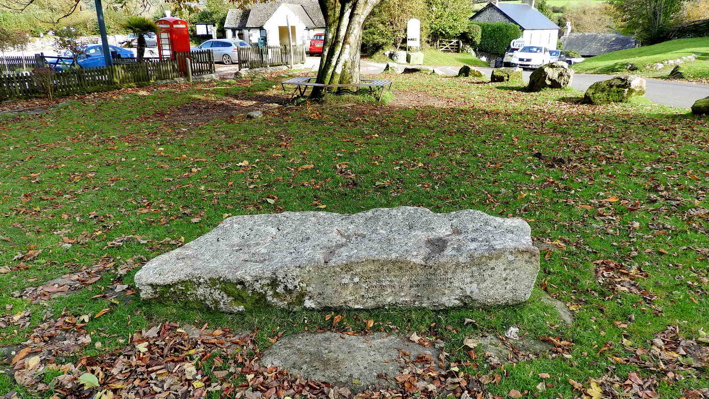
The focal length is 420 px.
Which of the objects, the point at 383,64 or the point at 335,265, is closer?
the point at 335,265

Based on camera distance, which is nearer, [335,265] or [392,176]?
[335,265]

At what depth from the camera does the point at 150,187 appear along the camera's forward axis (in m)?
7.50

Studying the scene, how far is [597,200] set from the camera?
6465mm

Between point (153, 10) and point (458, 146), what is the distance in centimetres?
6426

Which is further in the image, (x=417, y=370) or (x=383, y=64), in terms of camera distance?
(x=383, y=64)

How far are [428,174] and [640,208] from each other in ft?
10.9

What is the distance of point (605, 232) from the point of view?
5562mm

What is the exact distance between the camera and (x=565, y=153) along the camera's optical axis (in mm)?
8578

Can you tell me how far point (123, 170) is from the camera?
833cm

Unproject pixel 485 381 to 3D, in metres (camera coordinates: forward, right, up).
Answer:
(3.32, 1.04, -1.44)

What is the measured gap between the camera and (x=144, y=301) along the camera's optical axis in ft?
13.7

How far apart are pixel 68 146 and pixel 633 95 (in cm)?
1629

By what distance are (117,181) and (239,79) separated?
14.1 m

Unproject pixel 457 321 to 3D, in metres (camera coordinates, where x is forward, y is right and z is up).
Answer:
(3.98, 0.98, -1.16)

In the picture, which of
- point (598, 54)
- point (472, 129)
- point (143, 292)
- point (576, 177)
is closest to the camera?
point (143, 292)

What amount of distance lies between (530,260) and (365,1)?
11510 mm

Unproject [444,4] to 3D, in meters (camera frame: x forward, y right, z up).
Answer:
(40.66, 8.69, 18.87)

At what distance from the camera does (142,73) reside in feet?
59.8

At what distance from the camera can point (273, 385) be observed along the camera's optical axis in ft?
10.8

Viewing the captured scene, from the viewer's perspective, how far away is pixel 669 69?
2347cm

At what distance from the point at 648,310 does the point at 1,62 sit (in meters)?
29.9

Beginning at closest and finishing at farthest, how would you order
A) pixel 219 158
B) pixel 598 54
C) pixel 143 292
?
1. pixel 143 292
2. pixel 219 158
3. pixel 598 54
